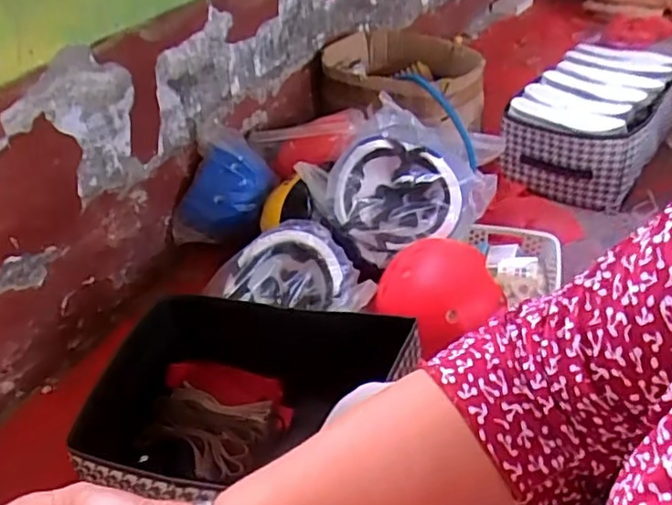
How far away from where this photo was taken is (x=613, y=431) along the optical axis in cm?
31.5

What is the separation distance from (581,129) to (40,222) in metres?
1.061

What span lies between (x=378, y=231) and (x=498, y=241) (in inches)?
9.85

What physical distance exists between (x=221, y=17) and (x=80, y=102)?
38.5 centimetres

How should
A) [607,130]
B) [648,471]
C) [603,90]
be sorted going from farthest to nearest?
[603,90], [607,130], [648,471]

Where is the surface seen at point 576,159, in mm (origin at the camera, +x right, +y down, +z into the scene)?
(508, -197, 1339)

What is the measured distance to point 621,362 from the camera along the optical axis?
11.59 inches

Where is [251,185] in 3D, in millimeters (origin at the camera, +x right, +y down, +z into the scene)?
(-169, -135, 1225)

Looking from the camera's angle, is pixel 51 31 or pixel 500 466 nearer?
pixel 500 466

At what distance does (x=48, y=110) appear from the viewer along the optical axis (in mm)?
966

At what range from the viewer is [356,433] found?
324 mm

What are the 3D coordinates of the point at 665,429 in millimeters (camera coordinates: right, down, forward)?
(140, 75, 272)

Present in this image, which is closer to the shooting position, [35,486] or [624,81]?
[35,486]

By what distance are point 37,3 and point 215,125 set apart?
41.8 cm

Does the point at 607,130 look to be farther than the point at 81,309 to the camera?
Yes

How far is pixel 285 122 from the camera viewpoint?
1.518 m

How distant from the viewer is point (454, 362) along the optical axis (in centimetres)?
35.0

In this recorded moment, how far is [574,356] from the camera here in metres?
0.315

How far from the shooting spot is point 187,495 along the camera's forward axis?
69.1 cm

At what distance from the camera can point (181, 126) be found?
122.9cm

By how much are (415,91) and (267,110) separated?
347 mm

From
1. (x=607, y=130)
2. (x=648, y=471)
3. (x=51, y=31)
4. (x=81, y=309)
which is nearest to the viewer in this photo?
(x=648, y=471)

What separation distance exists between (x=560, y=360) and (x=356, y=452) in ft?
0.373
